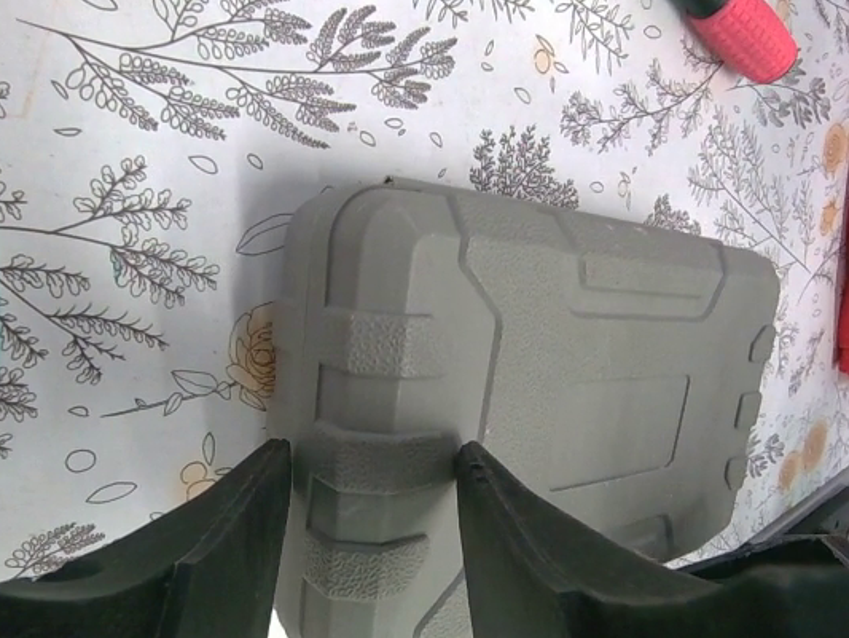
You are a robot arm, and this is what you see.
Of the grey case near (594, 346) and the pink handle near (743, 32), the one closer to the gripper's fingertips is the grey case.
